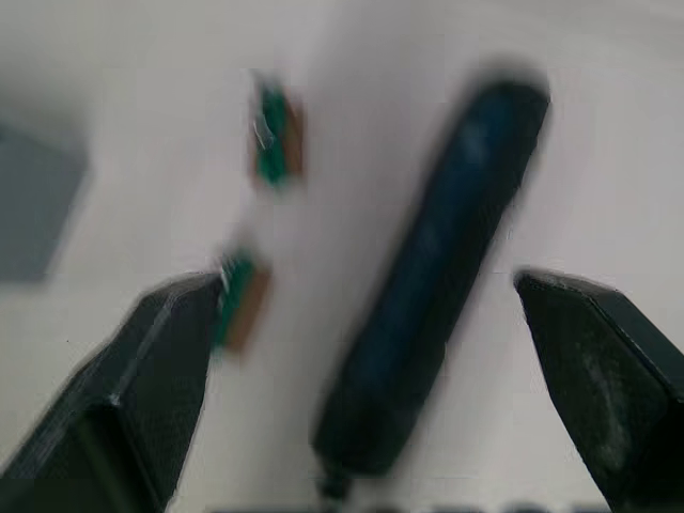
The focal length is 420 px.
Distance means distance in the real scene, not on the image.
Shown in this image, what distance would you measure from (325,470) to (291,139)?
15.4 cm

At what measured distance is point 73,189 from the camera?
8.66 inches

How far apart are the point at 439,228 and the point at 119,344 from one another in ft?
0.434

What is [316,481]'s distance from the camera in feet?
0.588

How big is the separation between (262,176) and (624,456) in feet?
0.593

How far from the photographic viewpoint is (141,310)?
7.2 cm

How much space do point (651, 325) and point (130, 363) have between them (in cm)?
8.2

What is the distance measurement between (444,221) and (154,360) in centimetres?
13.1

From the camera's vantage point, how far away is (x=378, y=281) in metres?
0.193

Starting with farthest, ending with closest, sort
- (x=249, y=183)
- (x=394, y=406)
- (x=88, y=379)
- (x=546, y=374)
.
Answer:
1. (x=249, y=183)
2. (x=394, y=406)
3. (x=546, y=374)
4. (x=88, y=379)

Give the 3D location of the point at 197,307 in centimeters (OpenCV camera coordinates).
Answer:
(-2.9, 1.0, 8.3)

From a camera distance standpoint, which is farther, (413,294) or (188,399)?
(413,294)

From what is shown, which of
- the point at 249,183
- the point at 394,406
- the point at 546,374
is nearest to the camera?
the point at 546,374

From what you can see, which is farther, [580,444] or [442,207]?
[442,207]

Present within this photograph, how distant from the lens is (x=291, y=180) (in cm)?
20.6

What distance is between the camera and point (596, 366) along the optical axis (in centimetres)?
7.1

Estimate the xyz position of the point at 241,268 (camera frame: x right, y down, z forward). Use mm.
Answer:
(-49, 7, 199)

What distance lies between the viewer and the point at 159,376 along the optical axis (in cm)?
6.7

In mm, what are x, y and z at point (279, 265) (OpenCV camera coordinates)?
(-31, 5, 200)

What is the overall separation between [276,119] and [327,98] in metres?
0.028

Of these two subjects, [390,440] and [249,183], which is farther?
[249,183]

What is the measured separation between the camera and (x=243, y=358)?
0.194 meters

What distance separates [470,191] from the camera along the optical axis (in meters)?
0.172
